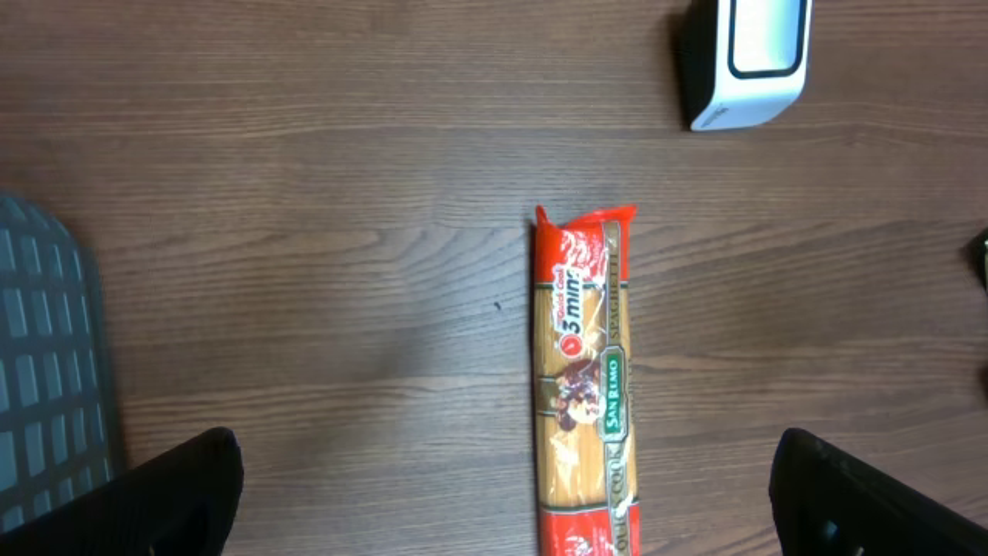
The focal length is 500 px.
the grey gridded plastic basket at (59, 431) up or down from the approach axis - Down.
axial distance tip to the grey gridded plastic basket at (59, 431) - 145 millimetres.
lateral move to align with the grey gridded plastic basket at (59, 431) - Left 250 millimetres.
